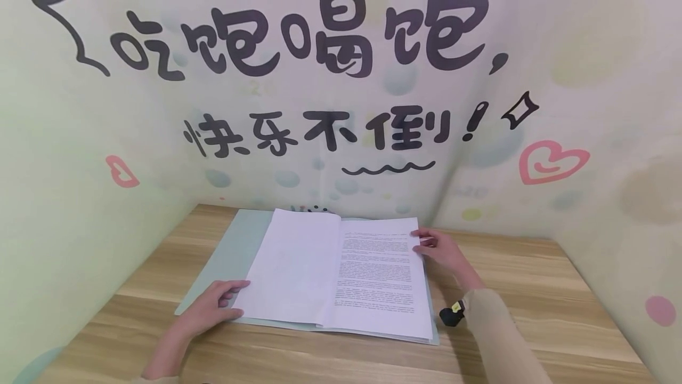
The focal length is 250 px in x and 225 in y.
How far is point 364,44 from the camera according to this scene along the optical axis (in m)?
0.401

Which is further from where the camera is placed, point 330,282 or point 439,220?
point 439,220

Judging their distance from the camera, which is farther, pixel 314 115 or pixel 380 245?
pixel 380 245

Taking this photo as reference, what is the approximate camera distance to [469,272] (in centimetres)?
48.9

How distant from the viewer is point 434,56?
0.396m

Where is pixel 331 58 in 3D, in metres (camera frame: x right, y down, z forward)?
(-0.018, -0.246, 0.426)

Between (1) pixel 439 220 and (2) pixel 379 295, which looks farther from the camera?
(1) pixel 439 220

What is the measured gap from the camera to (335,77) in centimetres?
44.7

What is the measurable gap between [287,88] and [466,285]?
531mm

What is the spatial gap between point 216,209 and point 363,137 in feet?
1.667

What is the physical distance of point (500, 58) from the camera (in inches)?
15.31

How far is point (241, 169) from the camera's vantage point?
2.030 feet

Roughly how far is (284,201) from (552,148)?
62.4 centimetres

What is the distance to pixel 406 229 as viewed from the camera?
639 mm

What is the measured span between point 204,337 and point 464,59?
67.2cm

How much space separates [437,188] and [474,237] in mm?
212

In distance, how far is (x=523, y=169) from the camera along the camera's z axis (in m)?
0.555

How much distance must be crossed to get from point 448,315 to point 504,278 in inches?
7.85

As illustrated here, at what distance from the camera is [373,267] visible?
56.6 centimetres

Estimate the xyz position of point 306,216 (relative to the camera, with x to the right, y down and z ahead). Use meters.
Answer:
(-0.096, 0.074, 0.688)

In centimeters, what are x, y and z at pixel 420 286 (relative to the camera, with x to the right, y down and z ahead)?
(16.2, 21.4, 52.4)

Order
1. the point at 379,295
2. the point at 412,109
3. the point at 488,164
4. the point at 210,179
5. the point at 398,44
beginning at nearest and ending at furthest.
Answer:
the point at 398,44
the point at 412,109
the point at 379,295
the point at 488,164
the point at 210,179

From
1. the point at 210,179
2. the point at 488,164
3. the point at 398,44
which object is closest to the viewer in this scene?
the point at 398,44
